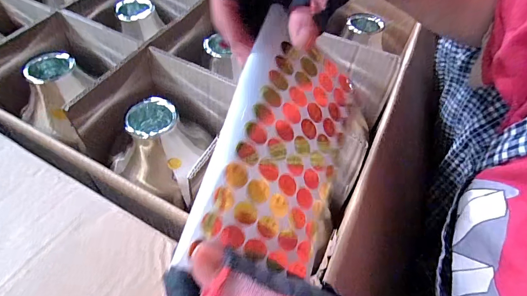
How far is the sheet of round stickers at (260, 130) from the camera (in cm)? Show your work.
Endpoints: (278, 4), (181, 266)
Actual size ≈ 16.3 cm
Size in pixels = √((278 − 181)² + (266 − 4)²) = 279 px
Focal length ≈ 310 px
Distance = focal length × actual size ÷ size in pixels = 310 × 16.3 ÷ 279 = 18.1 cm
